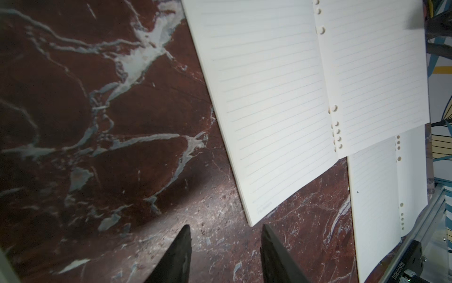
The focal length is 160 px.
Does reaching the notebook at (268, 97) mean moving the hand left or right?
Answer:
right
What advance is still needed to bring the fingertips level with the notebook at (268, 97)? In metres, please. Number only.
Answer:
0.094
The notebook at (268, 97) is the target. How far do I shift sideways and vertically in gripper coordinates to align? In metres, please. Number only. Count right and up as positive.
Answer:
[0.043, 0.053]
